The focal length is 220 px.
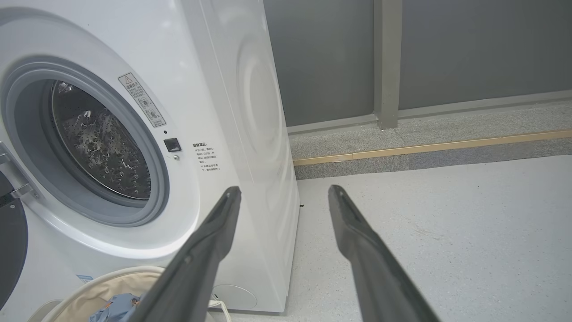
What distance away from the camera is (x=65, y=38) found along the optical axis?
11.41 inches

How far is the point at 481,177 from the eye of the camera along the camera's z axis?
2.766 ft

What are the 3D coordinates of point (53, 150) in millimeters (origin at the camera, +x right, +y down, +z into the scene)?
(-492, -20, 452)

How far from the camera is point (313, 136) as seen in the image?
1.218 m

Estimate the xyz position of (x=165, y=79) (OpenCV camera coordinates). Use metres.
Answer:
(-0.153, -0.104, 0.282)

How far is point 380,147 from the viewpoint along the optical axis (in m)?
0.973

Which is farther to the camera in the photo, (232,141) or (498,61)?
(498,61)

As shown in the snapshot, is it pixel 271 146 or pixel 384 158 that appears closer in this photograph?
pixel 271 146

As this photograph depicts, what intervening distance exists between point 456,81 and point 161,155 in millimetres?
1322

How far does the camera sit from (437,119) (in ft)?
3.602

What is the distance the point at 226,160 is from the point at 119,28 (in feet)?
0.686

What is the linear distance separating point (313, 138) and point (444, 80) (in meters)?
0.707

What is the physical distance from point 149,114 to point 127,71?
0.064 metres

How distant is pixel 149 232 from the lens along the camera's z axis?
474 mm

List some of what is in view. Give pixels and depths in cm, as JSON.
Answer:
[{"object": "grey wall", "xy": [447, 48], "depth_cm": 99.7}]

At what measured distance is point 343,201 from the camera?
0.098m

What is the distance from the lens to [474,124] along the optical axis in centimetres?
98.2

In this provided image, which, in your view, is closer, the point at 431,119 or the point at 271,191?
the point at 271,191
